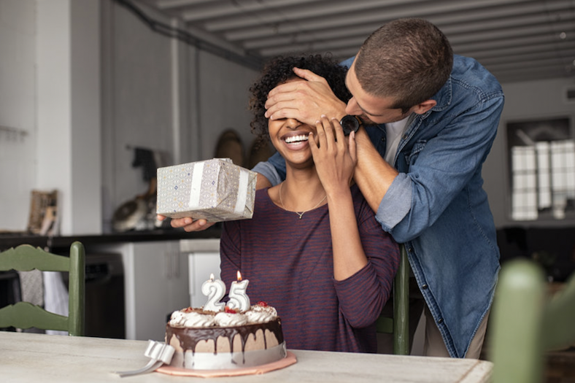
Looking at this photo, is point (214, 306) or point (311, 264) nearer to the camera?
point (214, 306)

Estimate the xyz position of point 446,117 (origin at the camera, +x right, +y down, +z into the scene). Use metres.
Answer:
(0.39, -0.18, 1.45)

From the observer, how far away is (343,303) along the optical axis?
134 centimetres

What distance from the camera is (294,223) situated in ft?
5.12

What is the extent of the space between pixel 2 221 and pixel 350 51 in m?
4.56

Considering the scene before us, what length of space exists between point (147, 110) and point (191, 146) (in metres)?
0.75

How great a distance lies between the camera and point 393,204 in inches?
53.9

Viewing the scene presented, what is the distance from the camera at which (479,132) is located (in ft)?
4.69

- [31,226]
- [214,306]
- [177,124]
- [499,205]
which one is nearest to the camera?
[214,306]

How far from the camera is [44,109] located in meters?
4.27

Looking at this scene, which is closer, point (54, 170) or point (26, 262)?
point (26, 262)

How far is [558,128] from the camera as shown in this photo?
8.55m

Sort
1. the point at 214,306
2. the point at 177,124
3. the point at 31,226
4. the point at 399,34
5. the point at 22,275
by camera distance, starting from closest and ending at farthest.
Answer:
the point at 214,306 < the point at 399,34 < the point at 22,275 < the point at 31,226 < the point at 177,124

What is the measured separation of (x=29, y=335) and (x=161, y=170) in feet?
1.64

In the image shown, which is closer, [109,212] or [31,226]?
[31,226]

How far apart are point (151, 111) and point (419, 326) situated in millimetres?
4056

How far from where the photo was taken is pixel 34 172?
4252mm

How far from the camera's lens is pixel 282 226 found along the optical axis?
1568mm

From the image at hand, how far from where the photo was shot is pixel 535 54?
7408 mm

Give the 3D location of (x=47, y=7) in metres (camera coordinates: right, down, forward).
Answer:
(-1.74, -1.33, 4.30)

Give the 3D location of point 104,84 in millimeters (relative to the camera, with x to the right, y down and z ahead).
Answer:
(-1521, -893, 4933)

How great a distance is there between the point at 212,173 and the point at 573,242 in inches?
286

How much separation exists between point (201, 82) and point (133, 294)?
3.01m
